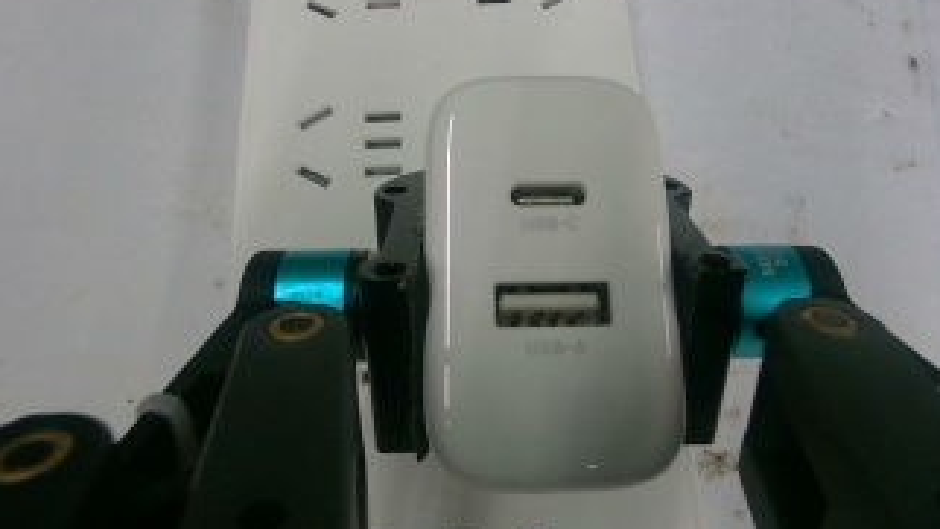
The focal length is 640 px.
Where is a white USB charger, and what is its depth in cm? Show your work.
Pixel: (550, 273)
Opposite edges: (554, 77), (554, 489)
Size in the image = 489 - 77 = 412 px
True size ≈ 5.8 cm
Distance = focal length × true size / size in the image = 640 × 5.8 / 412 = 9.0 cm
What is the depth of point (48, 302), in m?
0.153
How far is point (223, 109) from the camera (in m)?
0.169
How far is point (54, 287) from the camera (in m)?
0.154
